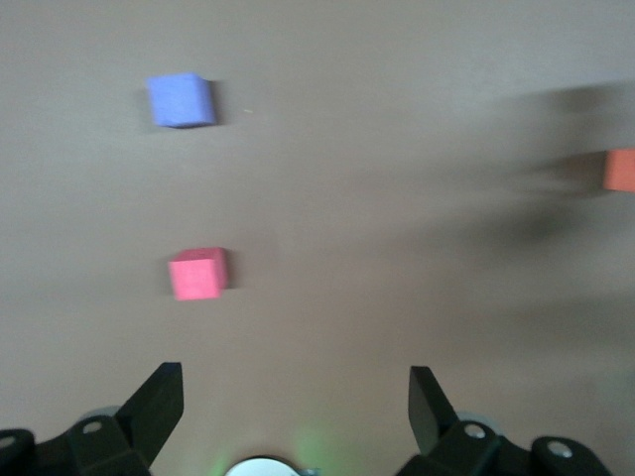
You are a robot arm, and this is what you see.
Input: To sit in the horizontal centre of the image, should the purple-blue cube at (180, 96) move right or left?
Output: right
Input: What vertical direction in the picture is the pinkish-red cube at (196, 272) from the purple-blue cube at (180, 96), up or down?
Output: down
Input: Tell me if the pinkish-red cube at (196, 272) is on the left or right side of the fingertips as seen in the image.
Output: left
